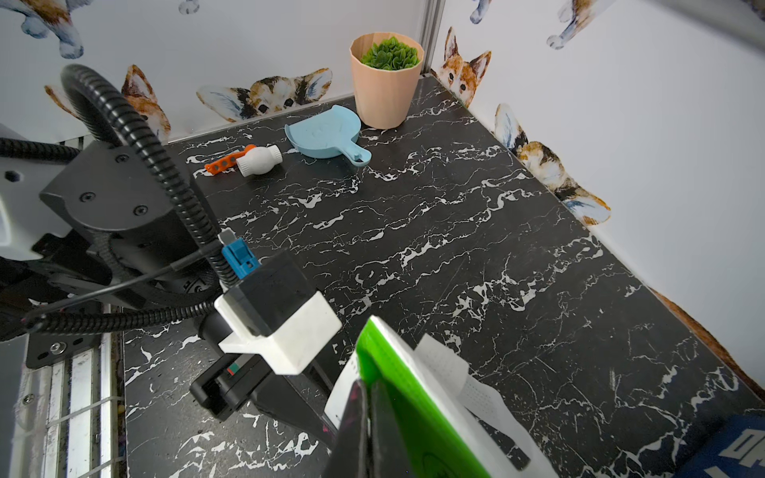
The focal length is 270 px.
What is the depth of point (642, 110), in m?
0.369
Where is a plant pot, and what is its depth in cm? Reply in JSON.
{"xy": [383, 90], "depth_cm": 47.6}
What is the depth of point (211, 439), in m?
0.288
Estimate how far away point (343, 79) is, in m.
0.658
